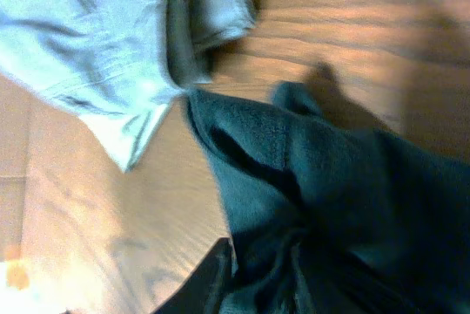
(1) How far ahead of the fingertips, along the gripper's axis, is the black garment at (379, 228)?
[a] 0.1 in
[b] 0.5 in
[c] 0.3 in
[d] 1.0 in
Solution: [d]
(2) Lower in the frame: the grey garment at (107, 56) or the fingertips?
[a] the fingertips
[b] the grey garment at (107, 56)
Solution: [a]
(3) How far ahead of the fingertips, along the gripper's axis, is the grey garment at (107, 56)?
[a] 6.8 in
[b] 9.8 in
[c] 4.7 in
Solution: [a]
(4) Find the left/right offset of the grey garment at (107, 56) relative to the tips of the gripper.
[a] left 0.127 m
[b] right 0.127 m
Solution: [a]
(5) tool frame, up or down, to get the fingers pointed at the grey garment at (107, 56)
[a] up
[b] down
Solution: [a]
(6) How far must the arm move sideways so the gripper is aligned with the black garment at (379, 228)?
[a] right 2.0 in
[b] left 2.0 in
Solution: [a]
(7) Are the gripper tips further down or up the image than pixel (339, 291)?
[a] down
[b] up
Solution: [b]
